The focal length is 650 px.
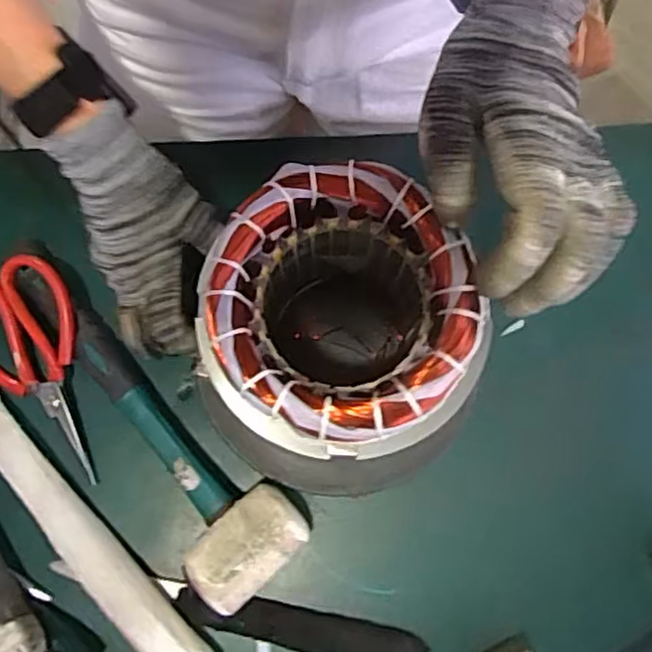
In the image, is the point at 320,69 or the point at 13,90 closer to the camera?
the point at 13,90

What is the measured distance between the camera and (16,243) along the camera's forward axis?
469 mm

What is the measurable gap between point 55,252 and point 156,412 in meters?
0.15

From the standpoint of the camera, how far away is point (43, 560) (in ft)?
1.46

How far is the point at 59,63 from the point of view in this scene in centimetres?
34.9

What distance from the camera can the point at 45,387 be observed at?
44.5 cm

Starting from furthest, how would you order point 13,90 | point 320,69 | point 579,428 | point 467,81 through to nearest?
point 579,428 > point 320,69 > point 13,90 > point 467,81

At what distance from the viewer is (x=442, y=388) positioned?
0.30m

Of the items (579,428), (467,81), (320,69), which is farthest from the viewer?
(579,428)

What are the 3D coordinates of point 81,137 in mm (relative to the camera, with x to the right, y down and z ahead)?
(-141, -109, 360)

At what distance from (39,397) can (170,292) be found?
0.13 meters

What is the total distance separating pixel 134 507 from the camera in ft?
1.46

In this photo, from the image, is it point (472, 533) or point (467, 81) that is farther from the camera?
point (472, 533)

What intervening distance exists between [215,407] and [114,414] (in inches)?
3.06

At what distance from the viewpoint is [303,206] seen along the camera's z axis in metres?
0.32

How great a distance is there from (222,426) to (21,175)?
24.7cm

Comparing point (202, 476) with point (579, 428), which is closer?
point (202, 476)

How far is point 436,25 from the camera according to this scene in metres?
0.41

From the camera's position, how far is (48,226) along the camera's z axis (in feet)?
1.56

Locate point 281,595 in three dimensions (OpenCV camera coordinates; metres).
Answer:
(-0.030, 0.174, 0.437)

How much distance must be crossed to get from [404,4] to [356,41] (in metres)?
0.04

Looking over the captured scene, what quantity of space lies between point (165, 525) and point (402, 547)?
16.0 cm

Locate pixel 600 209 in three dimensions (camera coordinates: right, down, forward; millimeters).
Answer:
(112, -49, 266)
